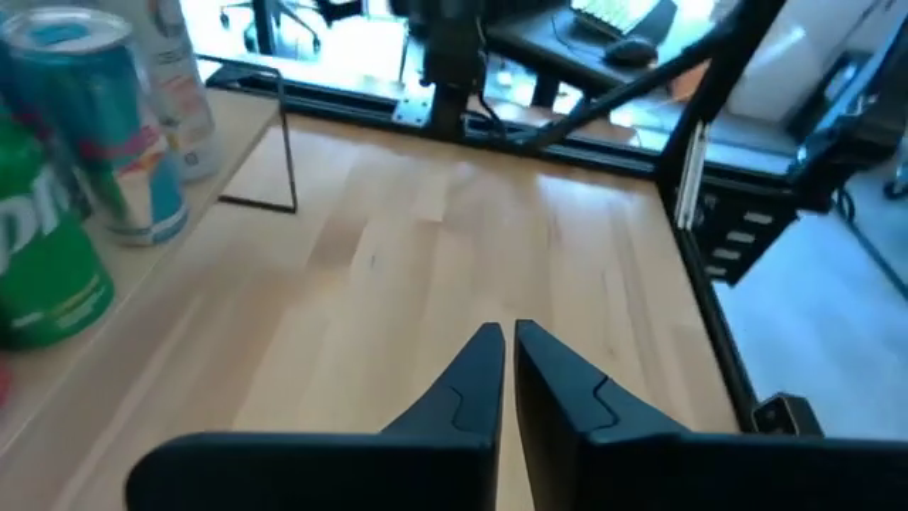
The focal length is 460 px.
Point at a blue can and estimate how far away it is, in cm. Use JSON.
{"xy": [74, 57], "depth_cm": 22.4}
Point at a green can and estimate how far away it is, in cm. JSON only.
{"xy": [54, 278], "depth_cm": 22.8}
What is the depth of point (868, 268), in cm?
213.7
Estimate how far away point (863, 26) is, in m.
2.695
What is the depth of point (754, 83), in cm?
299.8
